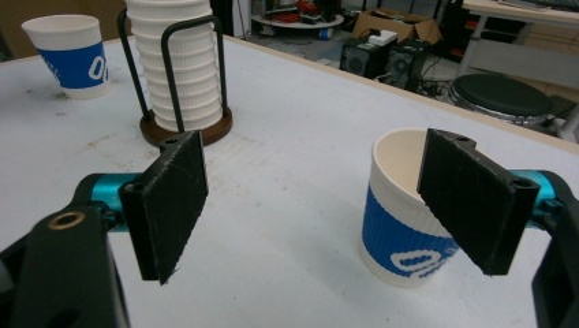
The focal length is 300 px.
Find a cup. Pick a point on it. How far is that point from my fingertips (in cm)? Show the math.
Where the fingertips would meet: pixel (313, 180), depth ~ 11.2 cm
Cup: pixel (408, 245), depth ~ 17.4 cm
Ahead = object depth - fingertip depth = 17.4 - 11.2 = 6.2 cm
Right of the fingertips ~ 6.1 cm
Down from the fingertips ~ 4.2 cm
Total distance = sqrt(ahead**2 + right**2 + down**2) = sqrt(6.2**2 + 6.1**2 + 4.2**2) = 9.7 cm
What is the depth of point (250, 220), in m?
0.252
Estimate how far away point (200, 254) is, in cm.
22.3
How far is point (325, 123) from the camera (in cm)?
38.2
